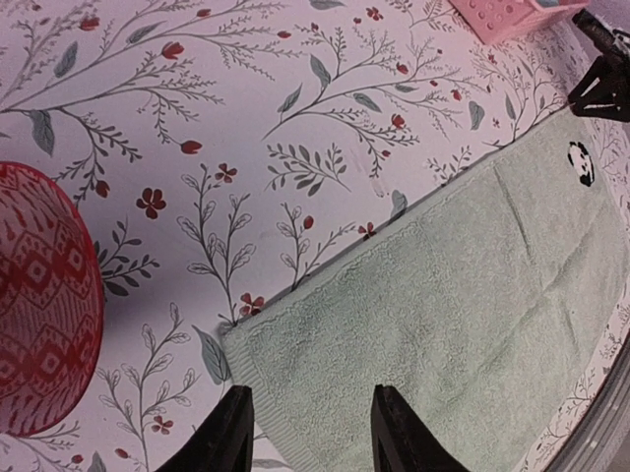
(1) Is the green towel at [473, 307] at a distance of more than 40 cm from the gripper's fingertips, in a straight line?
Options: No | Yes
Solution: No
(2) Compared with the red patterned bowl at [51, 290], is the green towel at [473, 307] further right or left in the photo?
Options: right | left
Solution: right
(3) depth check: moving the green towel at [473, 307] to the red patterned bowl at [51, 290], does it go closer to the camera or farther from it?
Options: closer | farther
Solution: closer
